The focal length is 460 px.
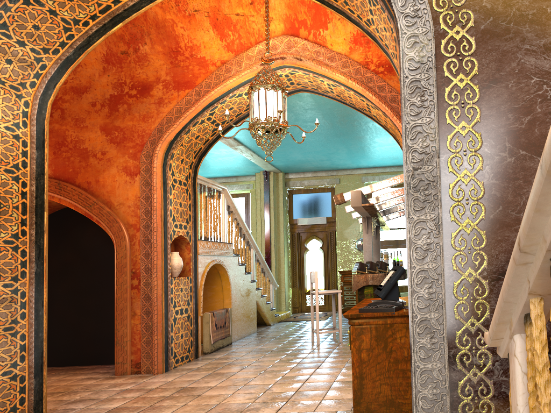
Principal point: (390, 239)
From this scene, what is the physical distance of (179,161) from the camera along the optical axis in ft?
23.6

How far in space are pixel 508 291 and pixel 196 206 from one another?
23.1 feet

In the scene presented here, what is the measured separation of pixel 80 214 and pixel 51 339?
81.4 inches

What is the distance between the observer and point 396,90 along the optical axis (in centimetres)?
653

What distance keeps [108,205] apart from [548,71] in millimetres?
6283

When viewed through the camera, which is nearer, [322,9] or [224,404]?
[224,404]

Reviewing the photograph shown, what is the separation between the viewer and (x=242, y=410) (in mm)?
4574

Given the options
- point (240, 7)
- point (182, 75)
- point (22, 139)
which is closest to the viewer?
point (22, 139)

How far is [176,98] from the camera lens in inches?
265

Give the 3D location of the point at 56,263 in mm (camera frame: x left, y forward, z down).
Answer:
(5410, 7540, 393)

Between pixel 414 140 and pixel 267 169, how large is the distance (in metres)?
11.2

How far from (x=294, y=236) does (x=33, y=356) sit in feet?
33.8

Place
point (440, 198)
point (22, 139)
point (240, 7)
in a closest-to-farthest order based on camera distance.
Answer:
1. point (440, 198)
2. point (22, 139)
3. point (240, 7)

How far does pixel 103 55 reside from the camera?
6.67 meters

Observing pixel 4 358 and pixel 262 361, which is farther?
pixel 262 361

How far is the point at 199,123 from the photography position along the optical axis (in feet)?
23.1

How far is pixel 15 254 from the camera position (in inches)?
165

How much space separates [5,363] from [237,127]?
21.7 feet

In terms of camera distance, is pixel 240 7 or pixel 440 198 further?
pixel 240 7

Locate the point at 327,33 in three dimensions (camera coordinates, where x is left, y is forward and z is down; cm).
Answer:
(87, 645, -290)

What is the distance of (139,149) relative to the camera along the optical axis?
671cm

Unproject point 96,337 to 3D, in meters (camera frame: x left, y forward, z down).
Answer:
(4.66, 7.43, 1.59)

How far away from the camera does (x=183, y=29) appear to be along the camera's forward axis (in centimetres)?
646
